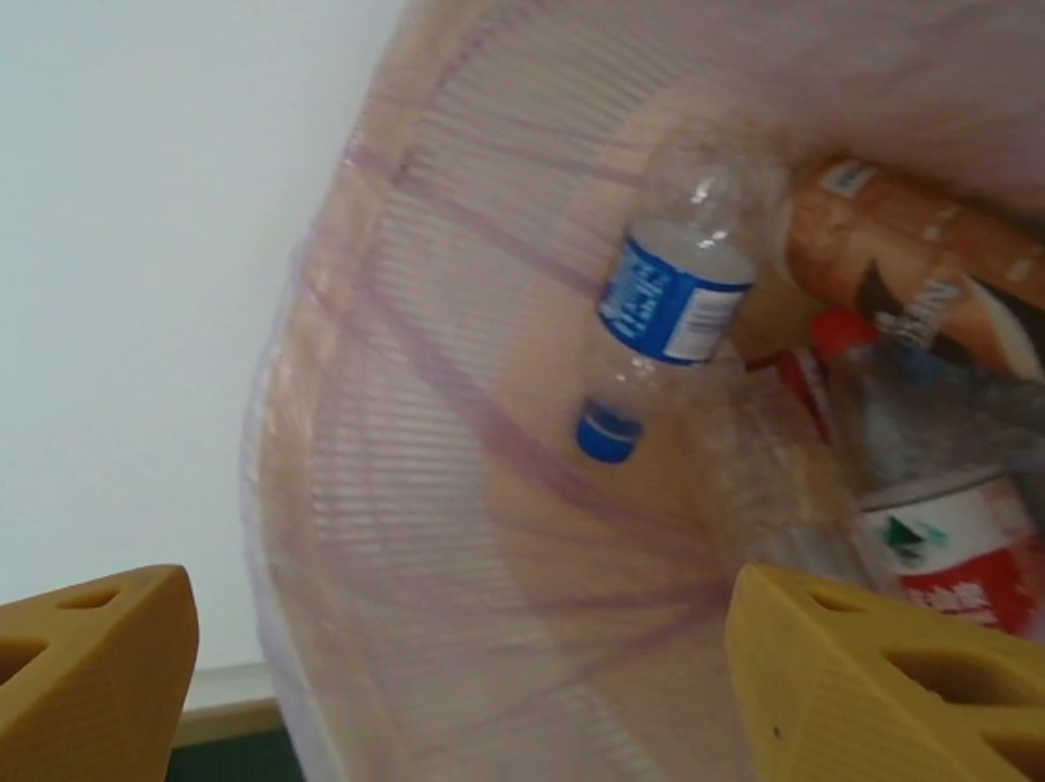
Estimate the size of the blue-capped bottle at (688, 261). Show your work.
True size: about 16.2 cm
Endpoints: (614, 462), (737, 131)
Apparent size = sqrt((737 - 614)^2 + (462 - 131)^2) = 353 px
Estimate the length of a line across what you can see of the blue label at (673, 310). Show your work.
True size: about 5.3 cm
Endpoints: (608, 284), (725, 331)
Apparent size = sqrt((725 - 608)^2 + (331 - 284)^2) = 126 px
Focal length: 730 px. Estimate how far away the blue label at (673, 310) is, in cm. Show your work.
Depth = focal length * true size / apparent size = 730 * 5.3 / 126 = 30.7 cm
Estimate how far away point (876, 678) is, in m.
0.064
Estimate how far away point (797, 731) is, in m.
0.077
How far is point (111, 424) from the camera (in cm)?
50.4
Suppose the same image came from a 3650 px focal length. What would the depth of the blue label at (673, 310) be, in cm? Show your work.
Depth = focal length * true size / apparent size = 3650 * 5.3 / 126 = 153.5 cm
